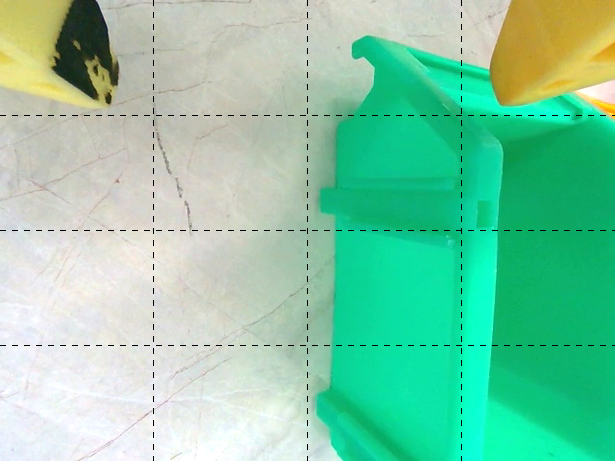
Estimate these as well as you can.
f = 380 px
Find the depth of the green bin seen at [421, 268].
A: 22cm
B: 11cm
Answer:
B
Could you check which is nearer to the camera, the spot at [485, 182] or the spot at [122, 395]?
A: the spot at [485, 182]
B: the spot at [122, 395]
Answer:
A
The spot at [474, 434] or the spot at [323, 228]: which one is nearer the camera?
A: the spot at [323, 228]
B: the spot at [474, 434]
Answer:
B
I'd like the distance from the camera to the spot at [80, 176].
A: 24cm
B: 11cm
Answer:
B
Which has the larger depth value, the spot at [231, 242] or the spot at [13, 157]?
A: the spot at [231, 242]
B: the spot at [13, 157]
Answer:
A
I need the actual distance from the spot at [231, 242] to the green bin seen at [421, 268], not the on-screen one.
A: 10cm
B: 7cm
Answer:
B
